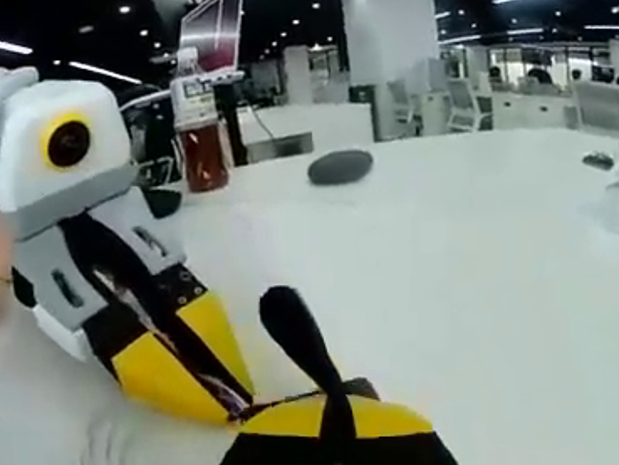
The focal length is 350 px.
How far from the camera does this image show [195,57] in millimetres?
453

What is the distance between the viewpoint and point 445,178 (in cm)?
39.8

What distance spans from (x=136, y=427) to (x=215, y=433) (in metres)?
0.039

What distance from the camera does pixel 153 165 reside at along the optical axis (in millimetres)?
2469

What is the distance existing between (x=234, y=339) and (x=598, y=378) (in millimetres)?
161

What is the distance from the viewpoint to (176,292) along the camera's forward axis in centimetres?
14.7

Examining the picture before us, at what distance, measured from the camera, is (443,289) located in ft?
0.632

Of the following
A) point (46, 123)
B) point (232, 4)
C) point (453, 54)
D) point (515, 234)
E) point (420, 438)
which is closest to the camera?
point (420, 438)

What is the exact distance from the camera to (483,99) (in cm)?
272.5

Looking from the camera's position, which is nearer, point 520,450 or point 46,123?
point 520,450

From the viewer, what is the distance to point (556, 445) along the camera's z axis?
0.280 ft

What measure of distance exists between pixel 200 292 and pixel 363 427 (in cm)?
9.6

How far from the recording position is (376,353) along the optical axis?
15.4 cm

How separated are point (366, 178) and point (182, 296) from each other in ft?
1.090

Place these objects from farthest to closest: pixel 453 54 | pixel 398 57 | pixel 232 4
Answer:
pixel 453 54 > pixel 398 57 > pixel 232 4

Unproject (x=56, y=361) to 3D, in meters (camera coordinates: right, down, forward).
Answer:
(-0.161, 0.078, 0.170)

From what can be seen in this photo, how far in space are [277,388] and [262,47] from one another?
5.987 meters

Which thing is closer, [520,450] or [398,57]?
[520,450]

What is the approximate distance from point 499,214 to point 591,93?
2158 millimetres

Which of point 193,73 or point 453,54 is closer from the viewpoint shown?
point 193,73

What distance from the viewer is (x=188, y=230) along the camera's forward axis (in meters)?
0.356

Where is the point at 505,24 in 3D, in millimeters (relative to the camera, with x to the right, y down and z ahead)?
(3005, -3344, 4255)

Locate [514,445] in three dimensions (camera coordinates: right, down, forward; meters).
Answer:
(0.071, 0.075, 0.092)
